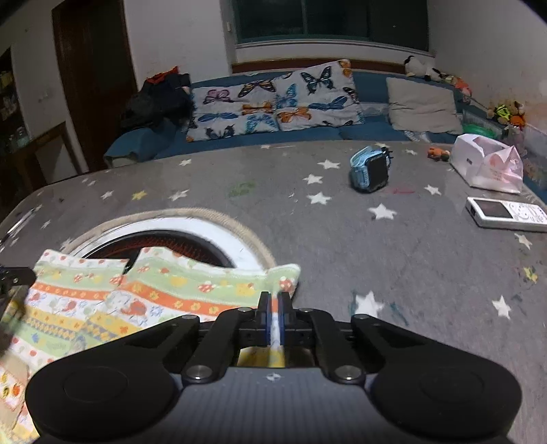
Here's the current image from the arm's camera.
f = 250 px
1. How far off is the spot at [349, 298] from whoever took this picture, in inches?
~6.9 in
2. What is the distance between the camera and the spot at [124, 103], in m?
~1.711 m
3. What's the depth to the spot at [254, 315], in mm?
~106 mm
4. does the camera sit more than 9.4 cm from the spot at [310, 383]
no
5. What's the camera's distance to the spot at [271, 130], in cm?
~146.8 cm
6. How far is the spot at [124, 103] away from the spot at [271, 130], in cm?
~140.3 cm
